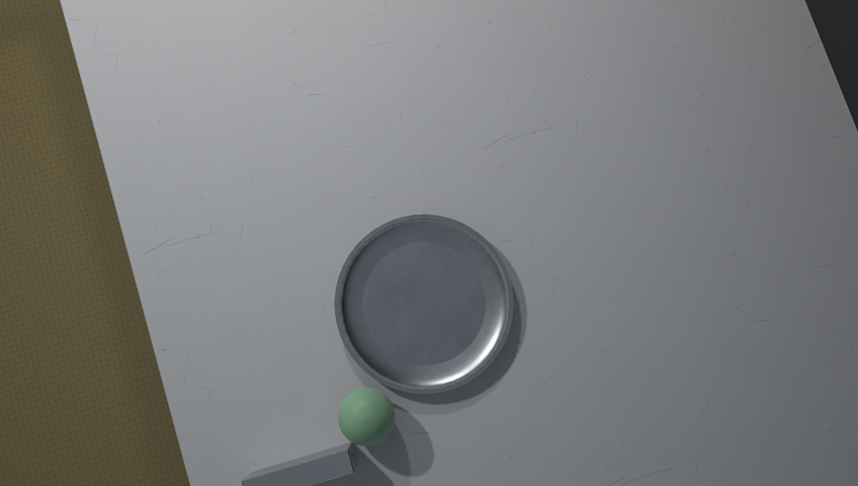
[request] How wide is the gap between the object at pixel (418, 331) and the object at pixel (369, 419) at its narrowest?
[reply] 0.9 centimetres
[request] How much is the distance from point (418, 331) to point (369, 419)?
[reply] 11.0 centimetres
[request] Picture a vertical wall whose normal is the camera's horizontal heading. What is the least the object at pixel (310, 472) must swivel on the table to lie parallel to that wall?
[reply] 16°
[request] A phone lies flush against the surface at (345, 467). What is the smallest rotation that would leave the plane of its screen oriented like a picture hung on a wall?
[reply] 89°
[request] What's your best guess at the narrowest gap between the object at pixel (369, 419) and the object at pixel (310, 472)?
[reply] 0.5 centimetres
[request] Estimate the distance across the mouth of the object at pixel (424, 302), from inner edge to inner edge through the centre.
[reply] 17.6 centimetres
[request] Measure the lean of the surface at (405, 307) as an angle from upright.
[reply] 90°
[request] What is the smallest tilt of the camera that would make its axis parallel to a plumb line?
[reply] 7°
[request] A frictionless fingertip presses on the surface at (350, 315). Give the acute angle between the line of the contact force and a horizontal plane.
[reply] 70°
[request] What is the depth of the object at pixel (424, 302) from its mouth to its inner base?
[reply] 1.3 centimetres
